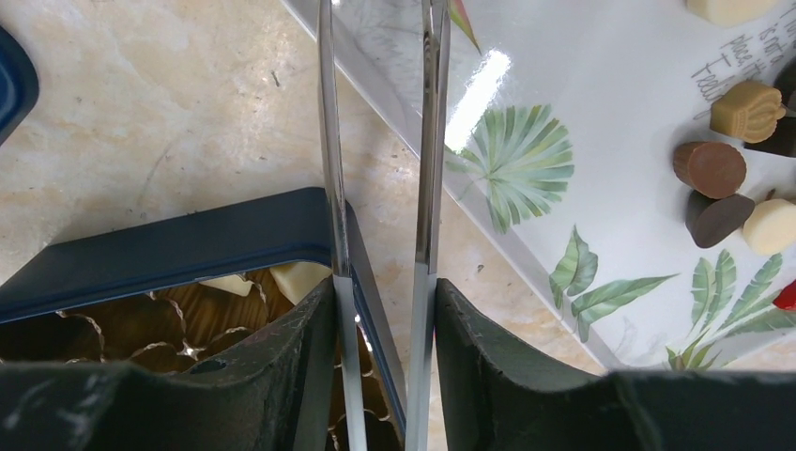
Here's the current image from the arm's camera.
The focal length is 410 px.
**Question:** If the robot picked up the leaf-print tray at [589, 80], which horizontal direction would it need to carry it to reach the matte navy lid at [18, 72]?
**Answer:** left

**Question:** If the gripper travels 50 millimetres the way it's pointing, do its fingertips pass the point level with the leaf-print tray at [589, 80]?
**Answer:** no

